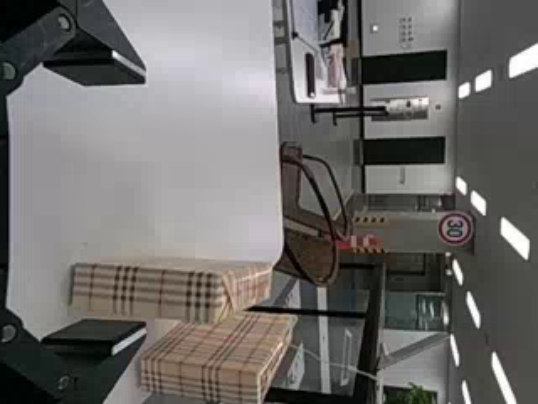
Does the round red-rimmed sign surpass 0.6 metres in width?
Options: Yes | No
No
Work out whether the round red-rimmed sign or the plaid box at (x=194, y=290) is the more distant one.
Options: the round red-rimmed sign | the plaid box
the round red-rimmed sign
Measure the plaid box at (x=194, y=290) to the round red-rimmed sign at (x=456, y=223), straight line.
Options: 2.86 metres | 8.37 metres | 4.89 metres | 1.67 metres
4.89 metres
